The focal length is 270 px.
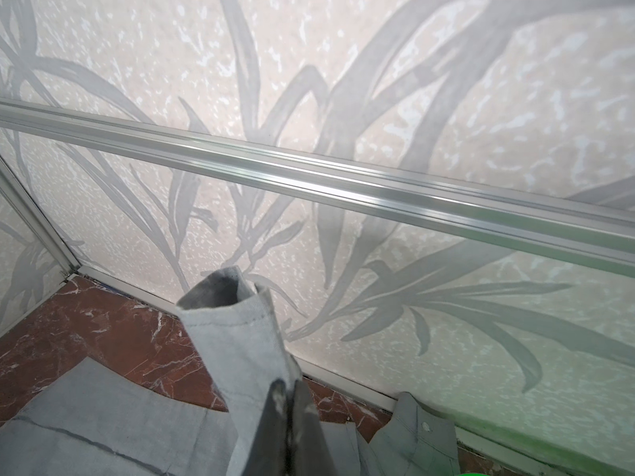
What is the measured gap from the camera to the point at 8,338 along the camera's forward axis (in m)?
0.486

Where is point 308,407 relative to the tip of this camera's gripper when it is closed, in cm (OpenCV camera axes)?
(1.0, -0.5, -1.5)

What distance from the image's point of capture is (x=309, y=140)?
0.263 metres

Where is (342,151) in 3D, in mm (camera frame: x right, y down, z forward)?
(22, -77, 260)

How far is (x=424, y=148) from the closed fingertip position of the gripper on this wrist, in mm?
213

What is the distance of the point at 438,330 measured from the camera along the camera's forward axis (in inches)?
14.49

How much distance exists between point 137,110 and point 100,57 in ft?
0.193

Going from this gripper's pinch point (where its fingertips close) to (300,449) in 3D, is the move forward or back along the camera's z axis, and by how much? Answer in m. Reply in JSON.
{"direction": "back", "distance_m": 0.029}

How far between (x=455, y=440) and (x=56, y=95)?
74.5cm

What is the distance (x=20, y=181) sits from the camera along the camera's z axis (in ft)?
1.636

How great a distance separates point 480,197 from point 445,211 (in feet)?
0.086

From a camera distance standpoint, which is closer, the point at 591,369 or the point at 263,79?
the point at 263,79

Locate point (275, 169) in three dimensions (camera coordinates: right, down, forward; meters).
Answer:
(-0.042, -0.061, 0.254)

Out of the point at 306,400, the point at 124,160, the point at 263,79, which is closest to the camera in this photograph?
the point at 306,400

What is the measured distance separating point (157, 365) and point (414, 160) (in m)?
0.543

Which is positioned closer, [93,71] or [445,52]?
[445,52]

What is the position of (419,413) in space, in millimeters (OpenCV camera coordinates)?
(162, 269, 459)

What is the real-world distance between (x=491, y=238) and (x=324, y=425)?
36.2 cm

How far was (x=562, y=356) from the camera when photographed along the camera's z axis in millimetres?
328

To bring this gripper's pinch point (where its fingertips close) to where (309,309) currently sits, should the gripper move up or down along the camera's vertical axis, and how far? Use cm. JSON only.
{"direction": "down", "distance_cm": 5.9}

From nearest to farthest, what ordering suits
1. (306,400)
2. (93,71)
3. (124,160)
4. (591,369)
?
(306,400) → (93,71) → (591,369) → (124,160)

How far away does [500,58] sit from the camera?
0.191 m

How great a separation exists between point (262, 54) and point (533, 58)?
0.627 ft

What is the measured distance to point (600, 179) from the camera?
21.6 cm

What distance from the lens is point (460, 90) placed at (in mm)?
207

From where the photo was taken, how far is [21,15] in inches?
10.68
